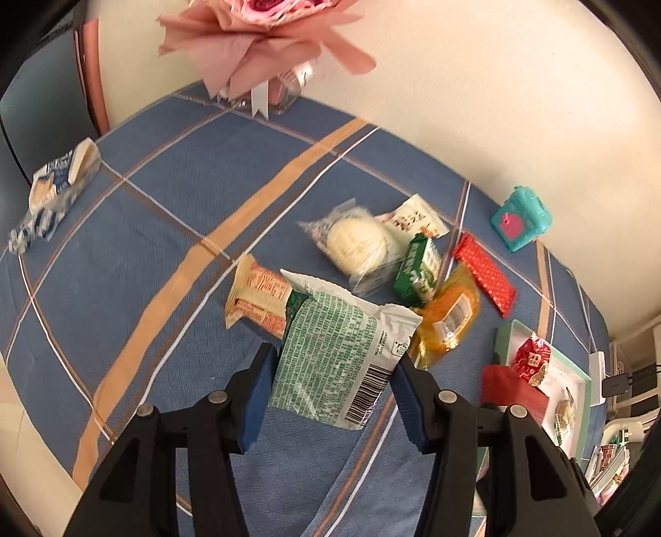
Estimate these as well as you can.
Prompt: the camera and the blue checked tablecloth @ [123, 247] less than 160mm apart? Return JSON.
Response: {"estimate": false}

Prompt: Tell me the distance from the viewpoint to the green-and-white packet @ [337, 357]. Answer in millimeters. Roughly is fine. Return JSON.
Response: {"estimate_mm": 101}

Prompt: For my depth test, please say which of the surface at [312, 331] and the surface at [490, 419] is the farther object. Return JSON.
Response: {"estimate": "surface at [312, 331]"}

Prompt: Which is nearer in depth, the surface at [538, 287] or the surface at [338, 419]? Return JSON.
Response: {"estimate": "surface at [338, 419]"}

